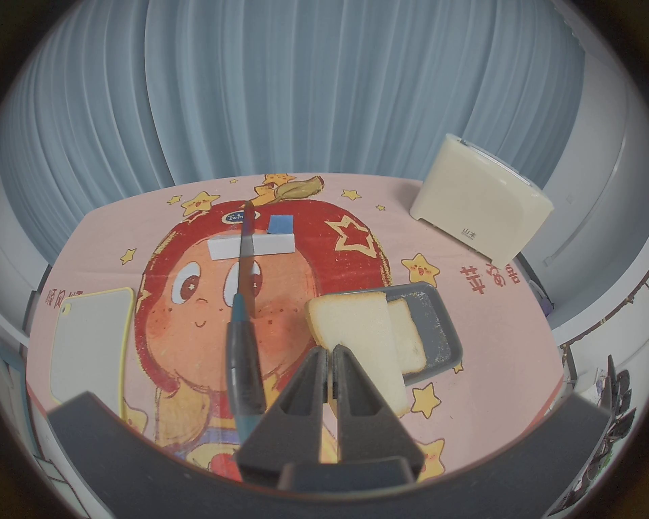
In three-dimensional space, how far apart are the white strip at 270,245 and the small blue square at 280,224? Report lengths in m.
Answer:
0.060 m
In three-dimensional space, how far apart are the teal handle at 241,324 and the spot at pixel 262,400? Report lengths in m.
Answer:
0.054 m
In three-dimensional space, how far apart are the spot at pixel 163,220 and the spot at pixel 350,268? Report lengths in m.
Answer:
0.360 m
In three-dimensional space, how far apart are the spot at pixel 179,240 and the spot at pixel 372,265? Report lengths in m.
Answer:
0.305 m
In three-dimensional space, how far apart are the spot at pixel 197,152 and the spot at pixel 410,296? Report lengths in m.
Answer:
1.042 m
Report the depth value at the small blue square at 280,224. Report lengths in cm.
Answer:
27.2 cm
